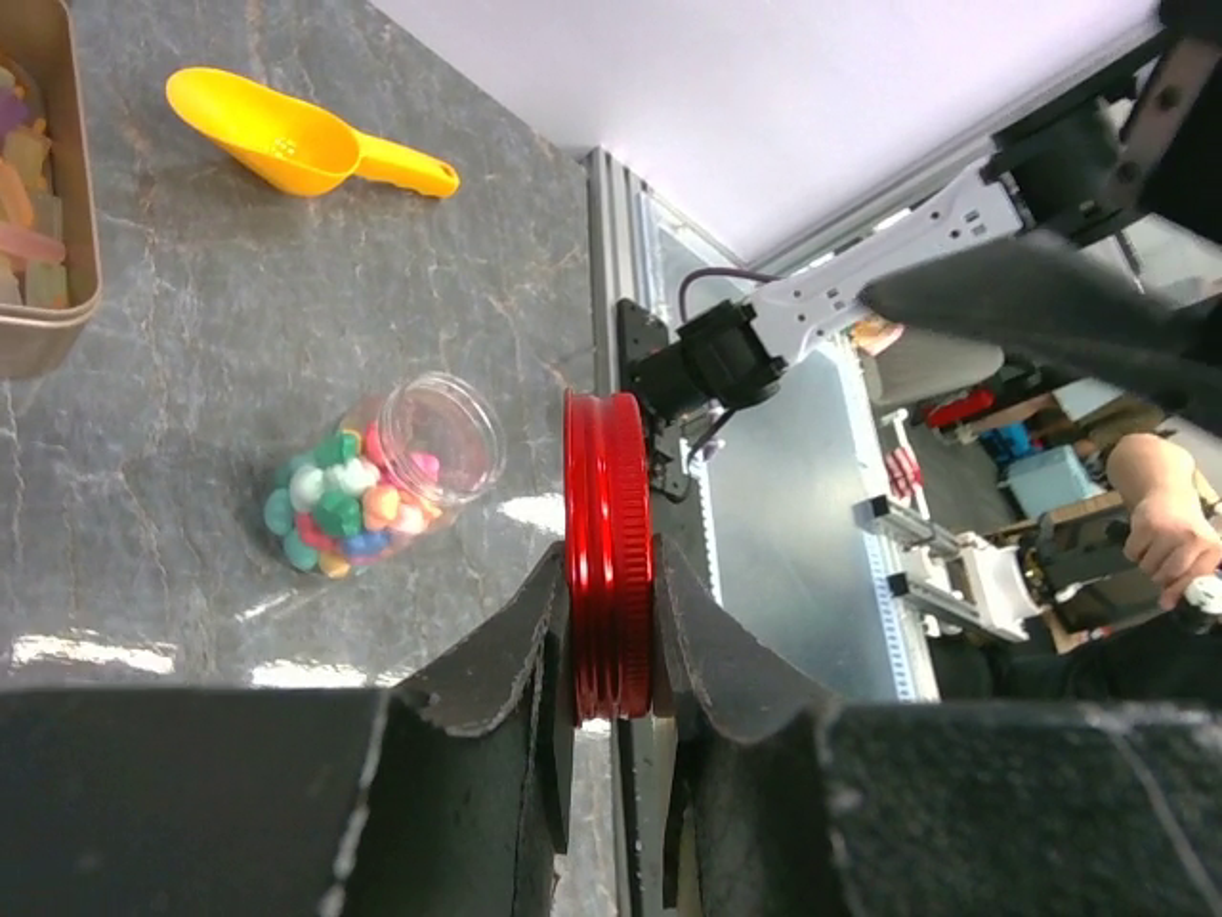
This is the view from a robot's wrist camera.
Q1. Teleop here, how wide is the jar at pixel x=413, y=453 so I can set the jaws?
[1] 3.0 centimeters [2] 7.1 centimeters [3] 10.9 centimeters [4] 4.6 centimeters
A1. [2] 7.1 centimeters

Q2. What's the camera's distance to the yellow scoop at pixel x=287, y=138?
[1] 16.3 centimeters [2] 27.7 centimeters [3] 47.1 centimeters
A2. [3] 47.1 centimeters

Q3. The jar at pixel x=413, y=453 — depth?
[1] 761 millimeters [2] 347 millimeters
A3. [2] 347 millimeters

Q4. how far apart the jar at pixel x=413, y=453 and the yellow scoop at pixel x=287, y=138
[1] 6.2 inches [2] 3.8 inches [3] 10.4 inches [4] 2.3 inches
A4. [3] 10.4 inches

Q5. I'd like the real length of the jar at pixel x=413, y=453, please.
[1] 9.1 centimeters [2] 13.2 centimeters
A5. [2] 13.2 centimeters

